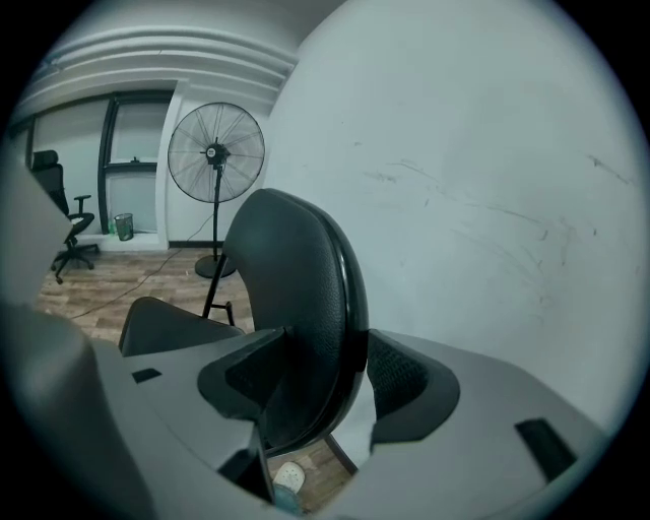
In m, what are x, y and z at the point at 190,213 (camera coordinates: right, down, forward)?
(-1.428, -0.466, 1.299)

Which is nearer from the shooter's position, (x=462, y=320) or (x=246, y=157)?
(x=462, y=320)

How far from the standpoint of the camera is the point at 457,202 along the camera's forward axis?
0.19 meters

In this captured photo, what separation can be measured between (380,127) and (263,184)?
1.06 m

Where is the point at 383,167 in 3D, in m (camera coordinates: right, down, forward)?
(0.127, -0.196, 0.293)

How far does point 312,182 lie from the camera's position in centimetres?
51.9

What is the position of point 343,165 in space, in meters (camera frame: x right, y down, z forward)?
(0.054, -0.258, 0.390)

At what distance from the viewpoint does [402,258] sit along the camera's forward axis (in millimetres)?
268

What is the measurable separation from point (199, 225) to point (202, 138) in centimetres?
95.4

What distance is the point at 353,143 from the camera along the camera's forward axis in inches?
14.02

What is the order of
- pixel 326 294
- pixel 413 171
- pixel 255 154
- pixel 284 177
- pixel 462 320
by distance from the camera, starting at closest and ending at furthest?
pixel 326 294 < pixel 462 320 < pixel 413 171 < pixel 284 177 < pixel 255 154

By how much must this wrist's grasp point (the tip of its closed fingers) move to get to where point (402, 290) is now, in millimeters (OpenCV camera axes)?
(154, 10, 161)

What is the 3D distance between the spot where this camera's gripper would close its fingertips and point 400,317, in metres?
0.23

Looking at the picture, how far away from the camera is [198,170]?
89.8 centimetres

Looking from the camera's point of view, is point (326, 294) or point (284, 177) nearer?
point (326, 294)

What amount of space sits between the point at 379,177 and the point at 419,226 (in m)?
0.14

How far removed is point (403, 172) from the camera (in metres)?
0.26

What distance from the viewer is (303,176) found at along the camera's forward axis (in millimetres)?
578

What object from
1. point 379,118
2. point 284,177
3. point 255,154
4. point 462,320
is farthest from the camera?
point 255,154

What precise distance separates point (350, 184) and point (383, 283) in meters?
0.26

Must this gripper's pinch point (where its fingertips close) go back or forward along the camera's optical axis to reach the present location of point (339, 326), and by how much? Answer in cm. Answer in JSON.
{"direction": "back", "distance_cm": 1.9}

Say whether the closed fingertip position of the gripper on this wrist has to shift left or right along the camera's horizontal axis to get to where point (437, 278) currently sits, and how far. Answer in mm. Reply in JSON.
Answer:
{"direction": "right", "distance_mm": 191}

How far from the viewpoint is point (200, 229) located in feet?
4.71

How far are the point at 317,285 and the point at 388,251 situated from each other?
0.23 metres

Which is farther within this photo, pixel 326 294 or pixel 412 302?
pixel 412 302

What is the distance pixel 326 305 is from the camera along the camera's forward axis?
95 mm

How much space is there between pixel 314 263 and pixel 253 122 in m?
1.36
